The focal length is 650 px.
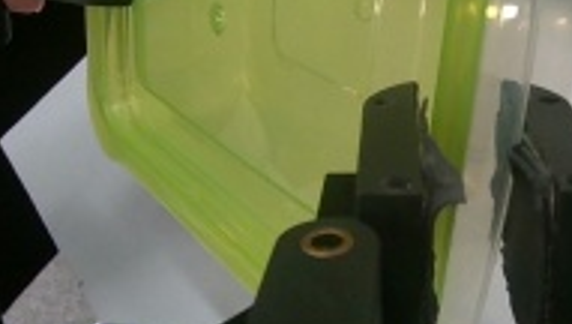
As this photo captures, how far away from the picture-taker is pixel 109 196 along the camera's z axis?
0.398m

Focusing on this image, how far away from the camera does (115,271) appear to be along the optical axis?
358 millimetres

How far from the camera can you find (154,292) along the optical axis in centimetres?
33.1

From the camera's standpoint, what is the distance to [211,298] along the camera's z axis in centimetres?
30.7

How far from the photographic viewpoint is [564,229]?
0.222 feet

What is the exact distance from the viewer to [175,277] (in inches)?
12.94

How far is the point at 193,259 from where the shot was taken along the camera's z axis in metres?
0.328

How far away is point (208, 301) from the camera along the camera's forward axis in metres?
0.308

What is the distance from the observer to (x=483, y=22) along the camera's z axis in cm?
7.6
